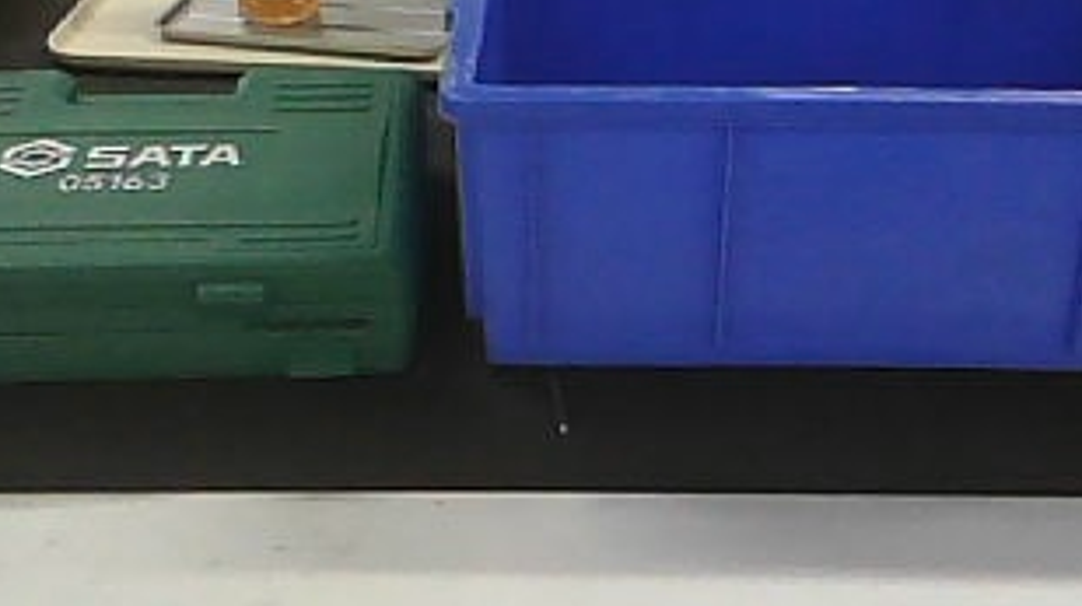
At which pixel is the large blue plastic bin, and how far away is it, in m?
(698, 124), 0.863 m
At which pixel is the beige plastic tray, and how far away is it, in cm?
(117, 15), 138.3 cm
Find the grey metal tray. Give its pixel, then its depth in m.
(358, 19), 1.375 m
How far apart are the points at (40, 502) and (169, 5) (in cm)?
58.0
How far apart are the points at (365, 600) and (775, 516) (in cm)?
21.8
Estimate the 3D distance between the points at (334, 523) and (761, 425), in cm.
23.3
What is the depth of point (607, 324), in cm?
93.3
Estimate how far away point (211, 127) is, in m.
1.051
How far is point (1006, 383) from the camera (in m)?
0.939
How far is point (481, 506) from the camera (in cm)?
91.2
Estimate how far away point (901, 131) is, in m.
0.859
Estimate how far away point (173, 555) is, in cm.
87.5
